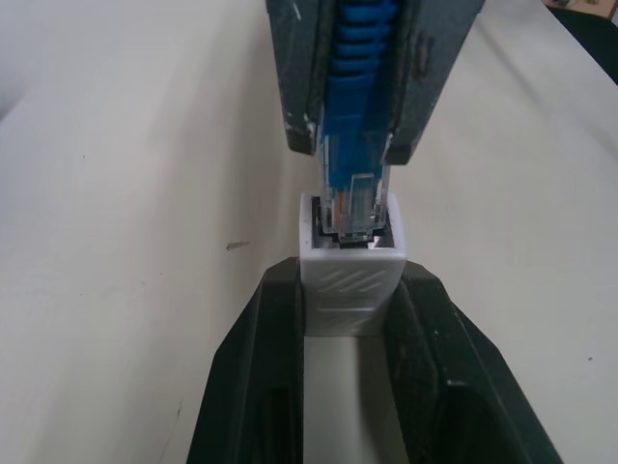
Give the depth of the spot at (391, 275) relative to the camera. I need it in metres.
It's roughly 0.08 metres from the lens.
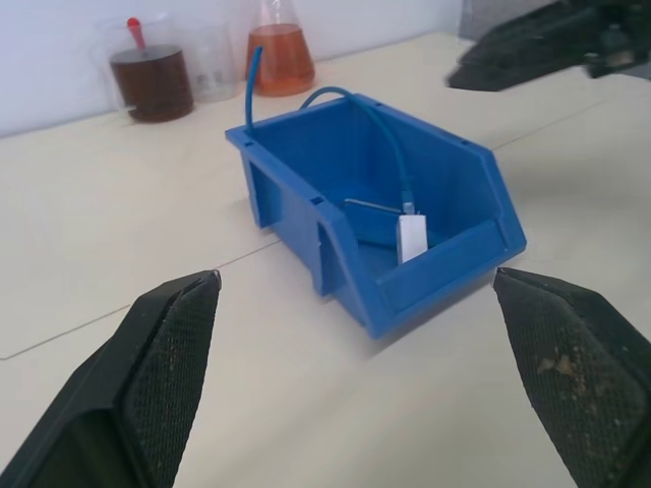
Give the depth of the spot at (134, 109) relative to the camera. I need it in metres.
It's roughly 0.58 metres from the lens.
